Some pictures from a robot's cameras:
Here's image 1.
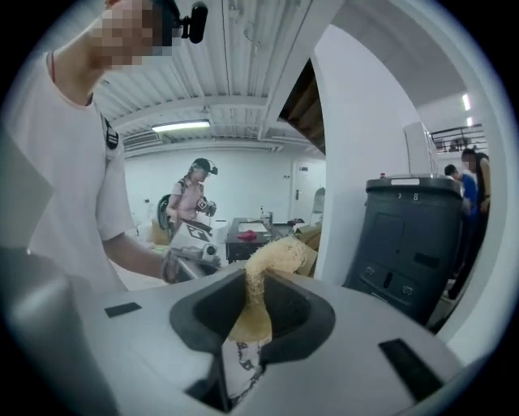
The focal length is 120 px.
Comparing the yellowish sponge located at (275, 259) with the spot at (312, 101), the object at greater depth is the spot at (312, 101).
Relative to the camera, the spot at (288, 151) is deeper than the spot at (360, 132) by 2.65 m.
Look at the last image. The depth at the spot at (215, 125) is 2.46 m.
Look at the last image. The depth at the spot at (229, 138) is 2.92 m.
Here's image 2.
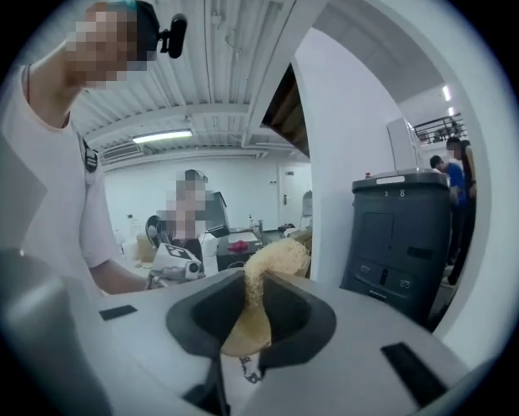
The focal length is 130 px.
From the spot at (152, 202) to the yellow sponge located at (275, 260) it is 3.76 m.
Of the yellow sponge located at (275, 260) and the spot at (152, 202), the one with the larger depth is the spot at (152, 202).
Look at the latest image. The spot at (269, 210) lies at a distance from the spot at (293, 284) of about 3.48 m.
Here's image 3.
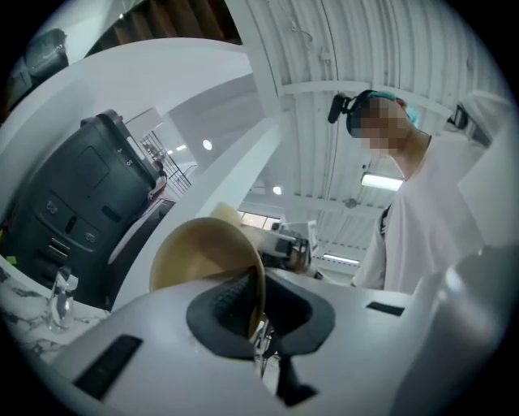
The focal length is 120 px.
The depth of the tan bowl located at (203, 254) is 0.13 m.
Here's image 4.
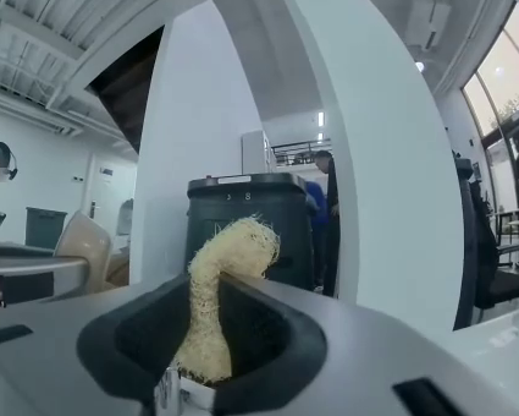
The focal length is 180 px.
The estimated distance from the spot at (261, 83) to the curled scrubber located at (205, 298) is 4.09 m.
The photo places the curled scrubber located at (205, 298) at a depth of 0.10 m.
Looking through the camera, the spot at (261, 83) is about 3.30 m away.
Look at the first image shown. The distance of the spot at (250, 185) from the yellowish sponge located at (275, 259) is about 3.30 m.
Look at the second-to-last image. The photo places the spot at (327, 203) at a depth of 2.19 m.
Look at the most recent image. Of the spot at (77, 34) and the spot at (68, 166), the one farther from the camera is the spot at (68, 166).
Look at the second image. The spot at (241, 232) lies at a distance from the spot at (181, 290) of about 1.52 m.
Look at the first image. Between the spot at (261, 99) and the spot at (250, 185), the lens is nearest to the spot at (261, 99).
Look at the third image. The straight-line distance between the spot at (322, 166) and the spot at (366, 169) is 0.67 m.
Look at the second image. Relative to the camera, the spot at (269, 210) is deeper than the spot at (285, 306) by 3.47 m.
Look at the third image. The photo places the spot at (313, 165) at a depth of 1.77 m.
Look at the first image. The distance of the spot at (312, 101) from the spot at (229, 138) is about 2.20 m.
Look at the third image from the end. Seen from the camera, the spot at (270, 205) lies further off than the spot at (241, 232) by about 2.01 m.
